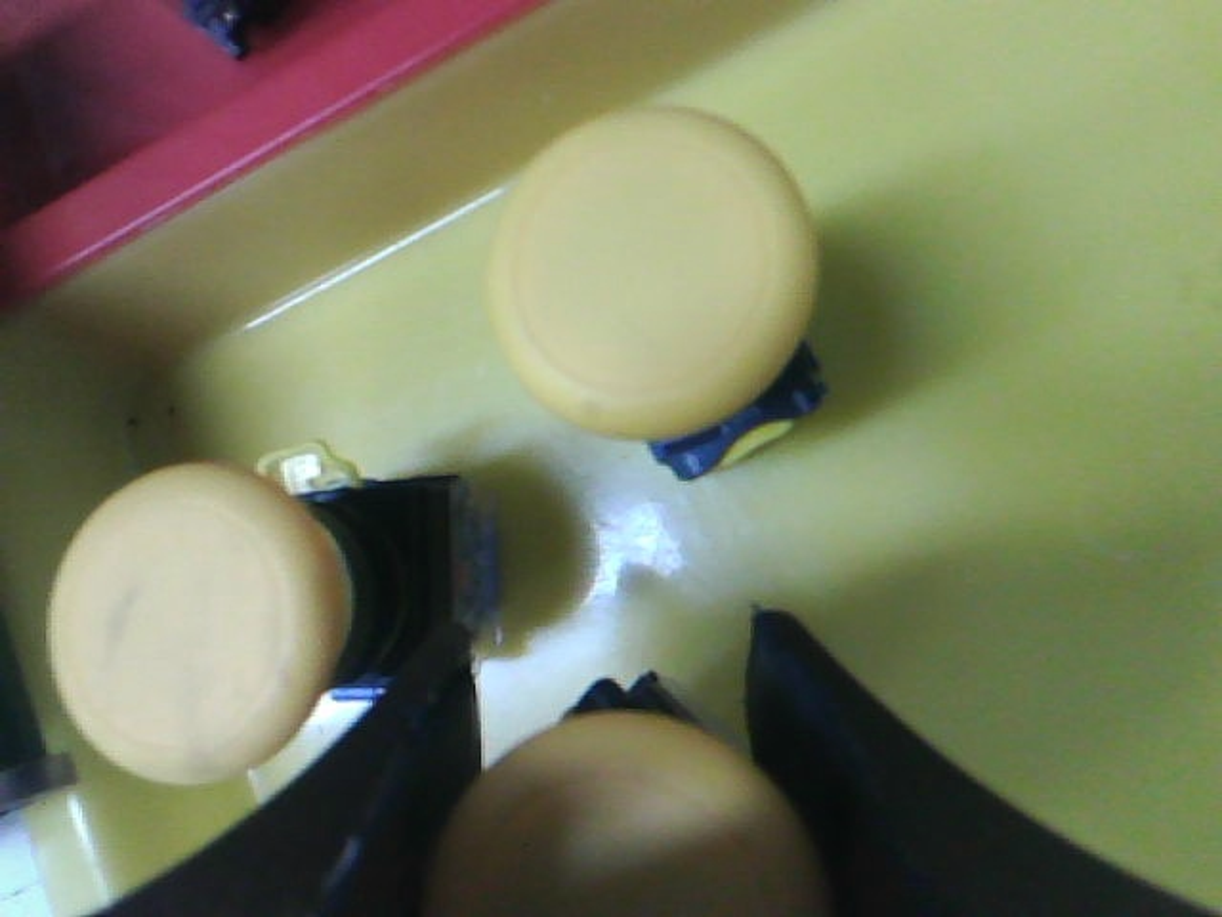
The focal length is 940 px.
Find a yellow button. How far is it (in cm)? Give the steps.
Location: (652, 276)
Edges: (638, 436), (666, 108)
Size in pixels = sqrt((666 - 638)**2 + (436 - 108)**2) = 329 px
Physical size ~ 3.8 cm
Depth = focal length * physical size / size in pixels = 940 * 3.8 / 329 = 10.9 cm
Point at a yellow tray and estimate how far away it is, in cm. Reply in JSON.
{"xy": [990, 524], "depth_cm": 16.6}
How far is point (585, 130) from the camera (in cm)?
10.9
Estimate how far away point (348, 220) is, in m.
0.188
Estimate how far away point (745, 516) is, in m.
0.175
